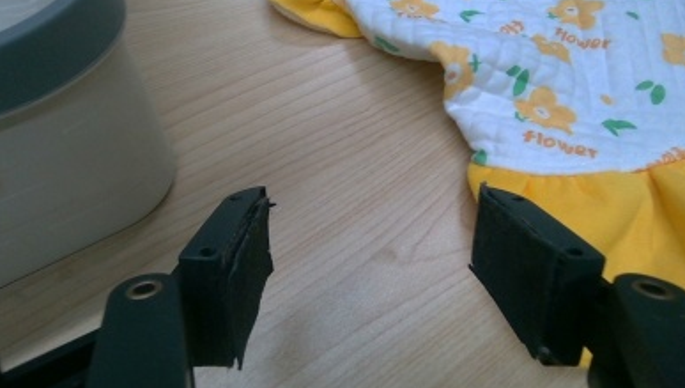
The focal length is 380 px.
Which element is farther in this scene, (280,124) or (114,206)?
(280,124)

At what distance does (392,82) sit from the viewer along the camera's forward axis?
20.4 centimetres

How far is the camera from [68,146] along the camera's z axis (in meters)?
0.107

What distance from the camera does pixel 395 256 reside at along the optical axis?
0.150 meters

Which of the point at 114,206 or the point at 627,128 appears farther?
the point at 627,128

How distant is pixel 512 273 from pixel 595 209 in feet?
0.290

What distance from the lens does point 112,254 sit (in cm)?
14.6

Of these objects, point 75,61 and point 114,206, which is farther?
point 114,206

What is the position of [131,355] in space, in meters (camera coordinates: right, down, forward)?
(-0.029, 0.022, 0.052)

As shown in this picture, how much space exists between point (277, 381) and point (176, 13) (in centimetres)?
22.0

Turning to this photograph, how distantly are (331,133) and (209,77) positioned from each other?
76mm

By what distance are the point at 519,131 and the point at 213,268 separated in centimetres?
14.7

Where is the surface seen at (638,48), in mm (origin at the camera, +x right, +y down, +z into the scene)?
(155, -76, 203)

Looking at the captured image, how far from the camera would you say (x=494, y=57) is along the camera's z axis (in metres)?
0.177

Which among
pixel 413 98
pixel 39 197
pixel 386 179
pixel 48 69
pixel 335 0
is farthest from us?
pixel 335 0

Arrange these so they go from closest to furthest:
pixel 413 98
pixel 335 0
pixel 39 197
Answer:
pixel 39 197, pixel 413 98, pixel 335 0

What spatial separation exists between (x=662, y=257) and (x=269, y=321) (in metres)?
0.154

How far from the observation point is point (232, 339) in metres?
0.073

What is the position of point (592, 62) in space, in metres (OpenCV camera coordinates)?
(0.125, -0.066, 0.194)

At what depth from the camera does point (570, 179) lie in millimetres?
157

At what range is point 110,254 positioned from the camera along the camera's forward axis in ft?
0.479

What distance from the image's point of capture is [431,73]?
208 millimetres

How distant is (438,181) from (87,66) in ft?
0.437
